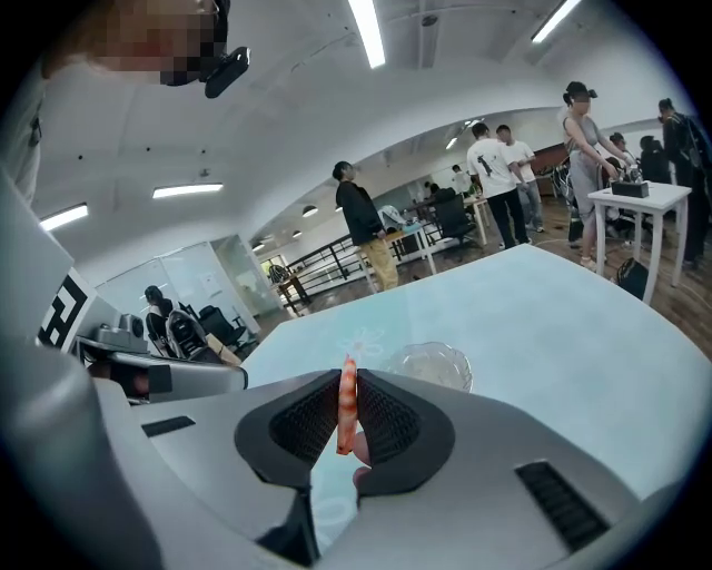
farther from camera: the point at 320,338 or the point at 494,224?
the point at 494,224
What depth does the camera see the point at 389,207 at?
2.04 metres
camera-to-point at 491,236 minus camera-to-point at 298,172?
-0.43 metres
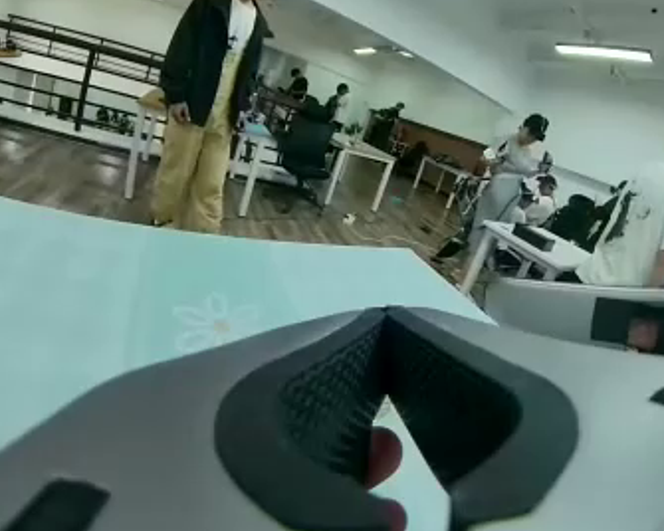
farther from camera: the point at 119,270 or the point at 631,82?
the point at 631,82
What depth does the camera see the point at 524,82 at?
3.58 metres
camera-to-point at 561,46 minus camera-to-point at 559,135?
-1.23 metres
